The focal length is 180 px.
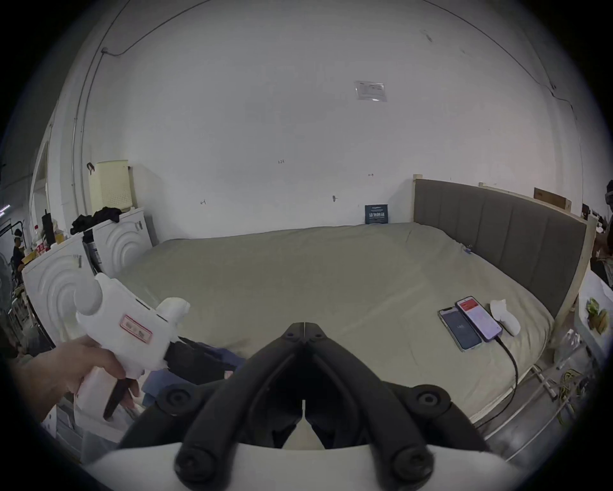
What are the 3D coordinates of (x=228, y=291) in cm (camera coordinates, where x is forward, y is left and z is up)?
(57.0, 26.8, -15.6)

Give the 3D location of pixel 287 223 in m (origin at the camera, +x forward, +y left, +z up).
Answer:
(1.289, 0.137, 0.160)

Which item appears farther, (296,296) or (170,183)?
(170,183)

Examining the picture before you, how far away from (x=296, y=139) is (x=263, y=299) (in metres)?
1.037

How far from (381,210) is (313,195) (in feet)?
1.676

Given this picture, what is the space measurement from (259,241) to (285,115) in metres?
0.868

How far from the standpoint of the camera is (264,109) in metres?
0.997

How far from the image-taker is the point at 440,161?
3.564ft

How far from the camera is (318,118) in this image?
102.7cm

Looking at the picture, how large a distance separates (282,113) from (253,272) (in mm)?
1054

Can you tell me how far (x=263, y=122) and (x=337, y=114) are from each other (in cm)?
50.9

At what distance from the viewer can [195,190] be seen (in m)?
1.198

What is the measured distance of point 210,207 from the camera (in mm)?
1246

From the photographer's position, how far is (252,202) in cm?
123.7

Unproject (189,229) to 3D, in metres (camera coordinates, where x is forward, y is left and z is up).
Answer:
(1.308, 0.972, 0.138)

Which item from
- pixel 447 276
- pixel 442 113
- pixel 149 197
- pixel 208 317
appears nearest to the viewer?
pixel 208 317

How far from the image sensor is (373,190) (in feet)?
3.941

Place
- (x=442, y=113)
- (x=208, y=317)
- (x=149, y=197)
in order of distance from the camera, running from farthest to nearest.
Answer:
1. (x=149, y=197)
2. (x=442, y=113)
3. (x=208, y=317)

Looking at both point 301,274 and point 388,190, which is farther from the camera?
point 388,190

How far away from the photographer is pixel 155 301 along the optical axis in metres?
0.504

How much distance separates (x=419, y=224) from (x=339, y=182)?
60.8cm

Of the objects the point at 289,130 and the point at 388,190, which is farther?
the point at 388,190

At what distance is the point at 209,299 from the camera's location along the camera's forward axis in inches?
20.89
